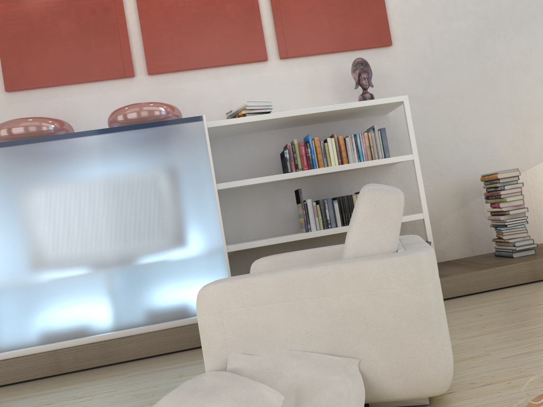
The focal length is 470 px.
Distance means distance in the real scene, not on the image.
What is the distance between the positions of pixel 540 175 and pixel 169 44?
11.4 feet

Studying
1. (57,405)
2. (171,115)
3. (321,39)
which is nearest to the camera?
(57,405)

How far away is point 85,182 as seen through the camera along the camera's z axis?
123 inches

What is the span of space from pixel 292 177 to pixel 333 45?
52.8 inches

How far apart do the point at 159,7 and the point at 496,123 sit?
10.2 feet

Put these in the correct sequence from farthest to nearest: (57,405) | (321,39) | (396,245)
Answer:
1. (321,39)
2. (57,405)
3. (396,245)

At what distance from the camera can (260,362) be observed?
5.70ft

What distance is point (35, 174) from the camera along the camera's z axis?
10.1 ft

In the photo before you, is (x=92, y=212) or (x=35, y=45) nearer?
(x=92, y=212)

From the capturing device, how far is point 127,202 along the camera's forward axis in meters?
3.15

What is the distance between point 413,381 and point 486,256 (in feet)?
8.97

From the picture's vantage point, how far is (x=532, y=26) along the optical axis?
4.33m

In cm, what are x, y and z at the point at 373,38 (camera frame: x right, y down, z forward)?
(89, -144, 410)

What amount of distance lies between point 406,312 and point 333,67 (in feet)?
9.50

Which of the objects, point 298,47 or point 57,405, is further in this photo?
point 298,47

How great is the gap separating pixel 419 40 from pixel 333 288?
10.6 ft

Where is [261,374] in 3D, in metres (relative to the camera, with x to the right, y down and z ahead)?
(-0.04, 0.62, 1.71)

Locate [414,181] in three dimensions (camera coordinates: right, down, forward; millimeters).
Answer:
(1252, -193, 4119)

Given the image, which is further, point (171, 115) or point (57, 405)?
point (171, 115)

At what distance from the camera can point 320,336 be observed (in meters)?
1.71

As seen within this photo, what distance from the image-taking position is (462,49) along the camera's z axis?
4.24 metres

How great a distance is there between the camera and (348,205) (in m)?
3.63

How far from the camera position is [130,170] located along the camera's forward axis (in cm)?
317
